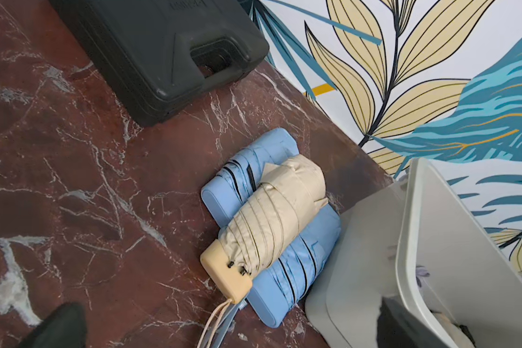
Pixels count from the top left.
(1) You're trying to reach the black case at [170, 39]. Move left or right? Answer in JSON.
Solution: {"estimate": "left"}
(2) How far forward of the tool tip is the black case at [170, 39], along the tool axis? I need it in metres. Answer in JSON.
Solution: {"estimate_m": 0.29}
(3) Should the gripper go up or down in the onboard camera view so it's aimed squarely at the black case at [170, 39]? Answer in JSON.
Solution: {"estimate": "up"}
